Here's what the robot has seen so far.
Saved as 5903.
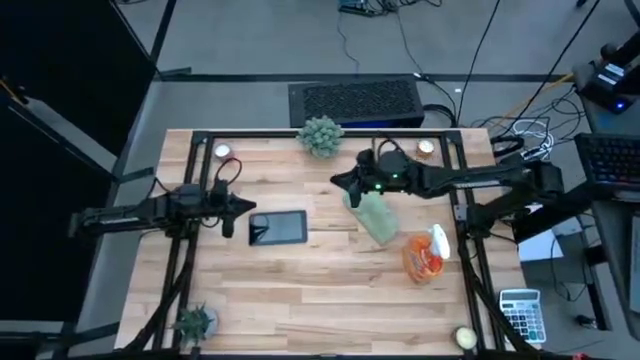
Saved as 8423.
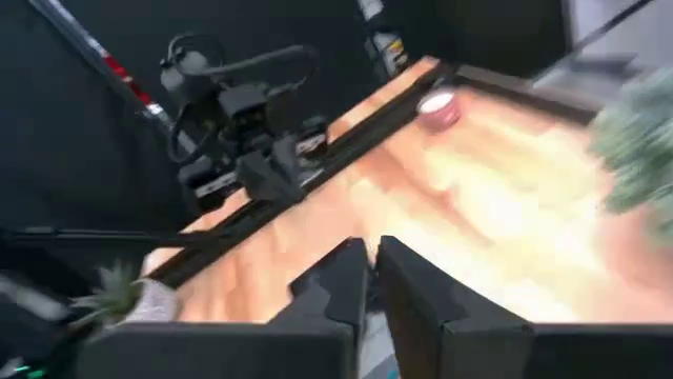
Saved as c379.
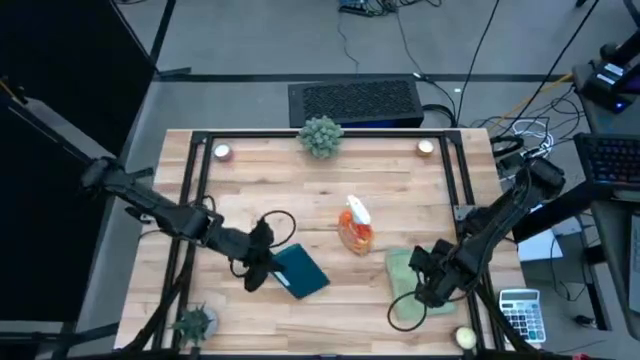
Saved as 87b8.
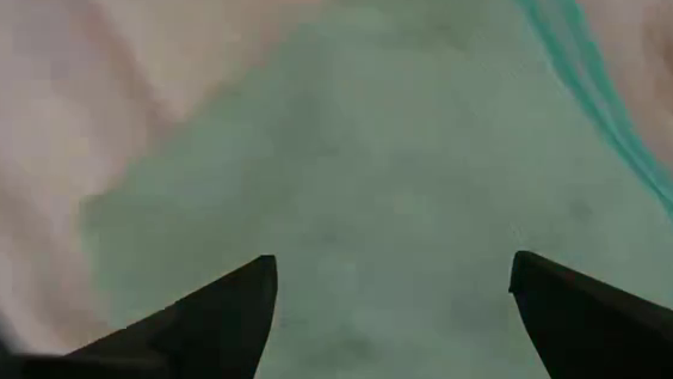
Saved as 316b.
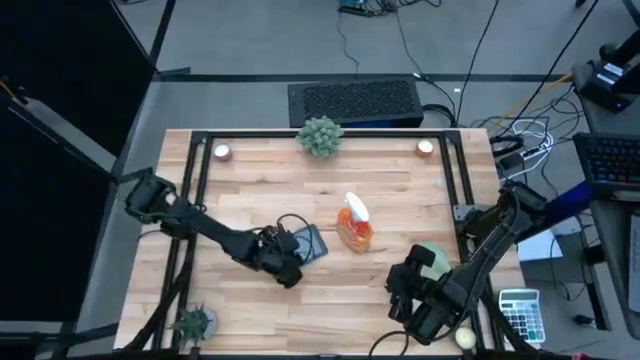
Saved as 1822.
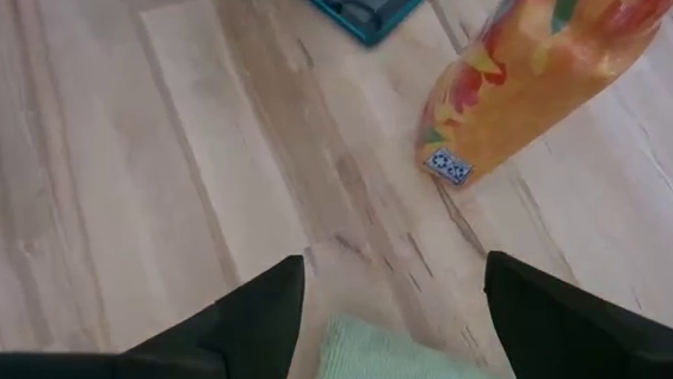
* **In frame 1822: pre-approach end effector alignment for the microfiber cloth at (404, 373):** 0.7 inches to the right; 4.9 inches down
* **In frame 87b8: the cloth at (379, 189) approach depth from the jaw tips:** 2.2 inches
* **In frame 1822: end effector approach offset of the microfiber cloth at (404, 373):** 3.4 inches
